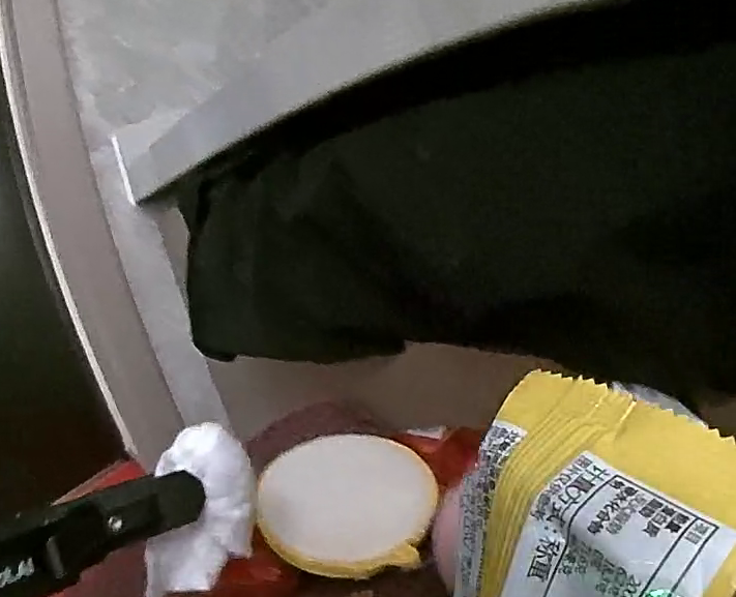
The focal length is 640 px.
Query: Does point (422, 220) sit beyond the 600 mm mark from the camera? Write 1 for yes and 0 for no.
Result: 0
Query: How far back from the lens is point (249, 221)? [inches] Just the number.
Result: 21.4
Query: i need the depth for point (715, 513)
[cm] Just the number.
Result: 7.8
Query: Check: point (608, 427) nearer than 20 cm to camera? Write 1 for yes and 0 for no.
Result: 1
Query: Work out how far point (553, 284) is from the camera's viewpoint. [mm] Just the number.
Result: 287
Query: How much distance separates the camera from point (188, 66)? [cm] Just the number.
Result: 87.3
